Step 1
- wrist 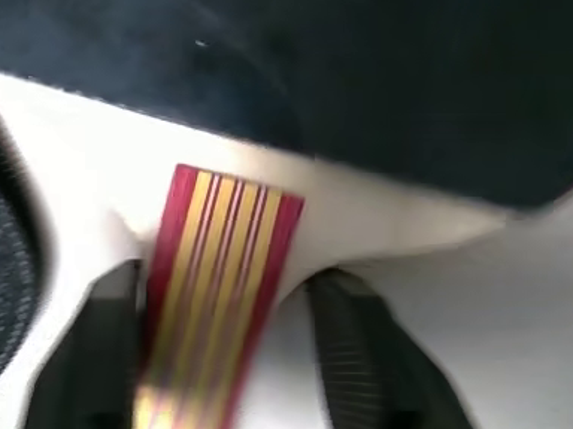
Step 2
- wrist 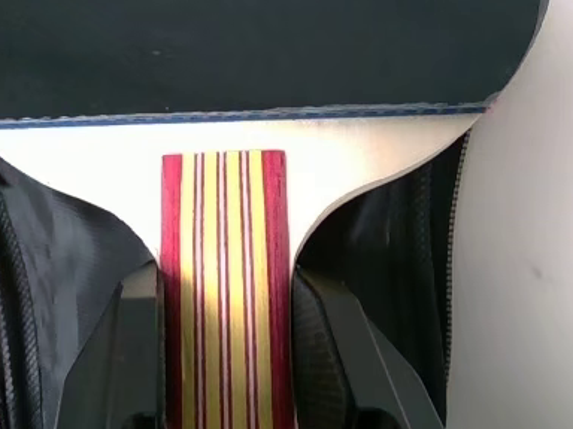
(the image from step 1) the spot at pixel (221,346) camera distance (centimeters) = 11.7
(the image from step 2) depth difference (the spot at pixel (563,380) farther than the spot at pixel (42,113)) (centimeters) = 4.3
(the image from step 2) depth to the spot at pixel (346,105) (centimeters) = 11.7
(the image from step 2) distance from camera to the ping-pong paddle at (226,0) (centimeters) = 11.3
